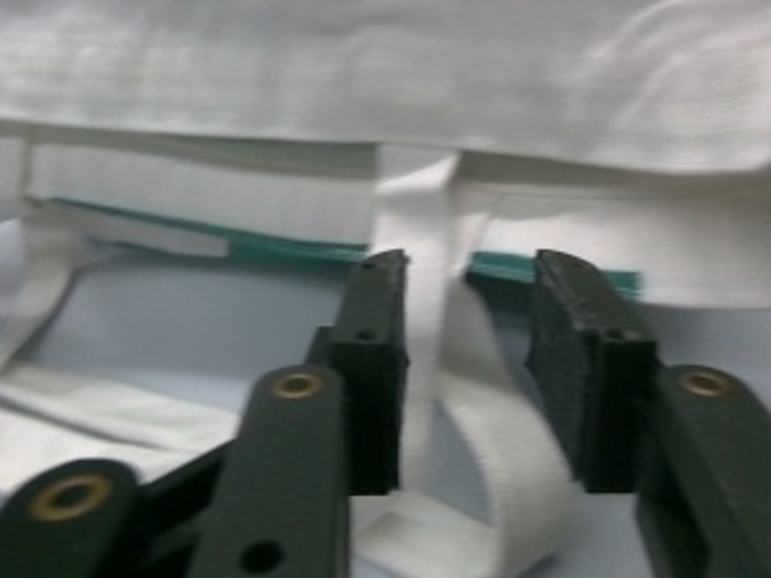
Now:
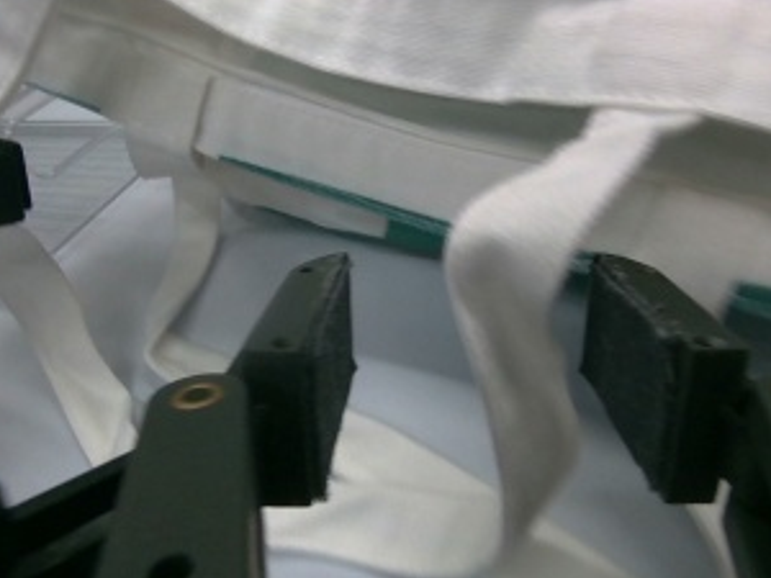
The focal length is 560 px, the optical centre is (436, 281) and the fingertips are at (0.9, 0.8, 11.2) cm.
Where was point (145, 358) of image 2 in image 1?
out of view
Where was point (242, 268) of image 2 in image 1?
[97, 296]
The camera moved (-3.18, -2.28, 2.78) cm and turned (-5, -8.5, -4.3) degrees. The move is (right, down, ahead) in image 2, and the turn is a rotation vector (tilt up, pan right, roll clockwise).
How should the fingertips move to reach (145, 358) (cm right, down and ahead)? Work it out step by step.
Match in image 1: out of view, so can't triangulate
Estimated depth ≈ 23.1 cm
Right of the camera = (x − centre x) × depth ÷ focal length = (145 − 436) × 23.1 ÷ 560 = -12.0 cm
Down from the camera = (y − centre y) × depth ÷ focal length = (358 − 281) × 23.1 ÷ 560 = 3.2 cm
Offset = (right, down, depth) − fingertips = (-12.0, 3.2, 23.1) − (0.9, 0.8, 11.2) = (-12.9, 2.4, 11.9) cm
Between the fingers? no
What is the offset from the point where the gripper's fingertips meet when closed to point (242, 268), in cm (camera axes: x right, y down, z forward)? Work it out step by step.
Match in image 1: (97, 296)
Lens distortion: small
With the camera's turn undone = (97, 296) rotated by (5, 8.5, 4.3) degrees = (203, 227)
Shift in y = 227 − 268 = -41 px
Pixels from centre = 227 − 281 = -54 px
Depth = (focal length × move down − pixels from centre × move ahead) ÷ shift = (560 × (-2.28) − (-54) × 2.78) ÷ (-41) = (-1276.8 − (-150.12)) ÷ (-41) = -1126.68 ÷ (-41) = 27.5 cm
Right of the camera = (x − centre x) × depth ÷ focal length = (242 − 436) × 27.5 ÷ 560 = -9.5 cm
Down from the camera = (y − centre y) × depth ÷ focal length = (268 − 281) × 27.5 ÷ 560 = -0.6 cm
Offset = (right, down, depth) − fingertips = (-9.5, -0.6, 27.5) − (0.9, 0.8, 11.2) = (-10.4, -1.4, 16.3) cm
Between the fingers? no
